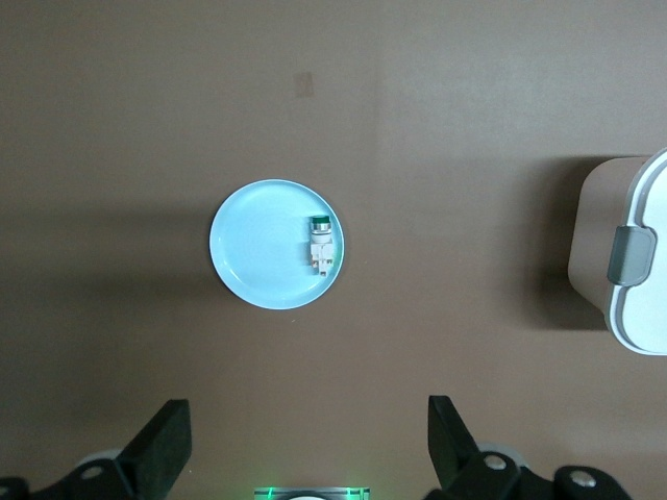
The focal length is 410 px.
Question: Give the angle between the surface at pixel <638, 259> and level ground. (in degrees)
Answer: around 2 degrees

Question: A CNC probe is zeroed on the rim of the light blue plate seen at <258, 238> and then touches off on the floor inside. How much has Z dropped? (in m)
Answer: around 0.012 m

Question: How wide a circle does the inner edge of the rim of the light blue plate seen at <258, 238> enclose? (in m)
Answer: around 0.174 m

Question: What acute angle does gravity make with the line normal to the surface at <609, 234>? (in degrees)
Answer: around 73 degrees

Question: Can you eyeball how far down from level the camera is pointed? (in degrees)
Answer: around 76 degrees

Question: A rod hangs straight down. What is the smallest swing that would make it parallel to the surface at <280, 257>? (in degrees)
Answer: around 89 degrees

